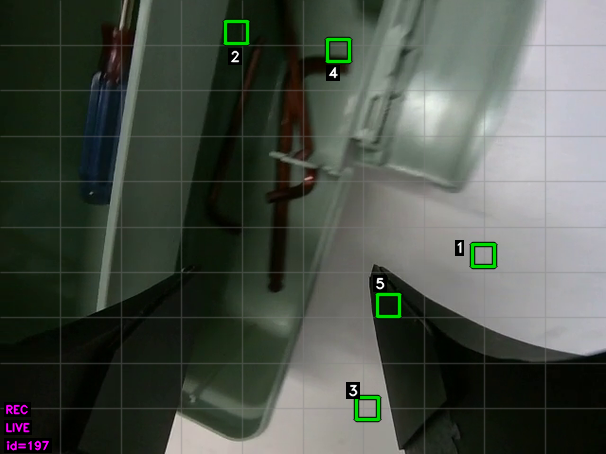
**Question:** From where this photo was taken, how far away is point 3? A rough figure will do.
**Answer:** 307 mm

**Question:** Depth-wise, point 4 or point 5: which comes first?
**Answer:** Point 5

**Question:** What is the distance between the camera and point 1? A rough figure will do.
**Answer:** 262 mm

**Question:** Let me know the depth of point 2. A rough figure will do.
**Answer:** 275 mm

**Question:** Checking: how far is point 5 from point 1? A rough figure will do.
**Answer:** 172 mm

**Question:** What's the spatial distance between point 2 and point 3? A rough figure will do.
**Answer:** 315 mm

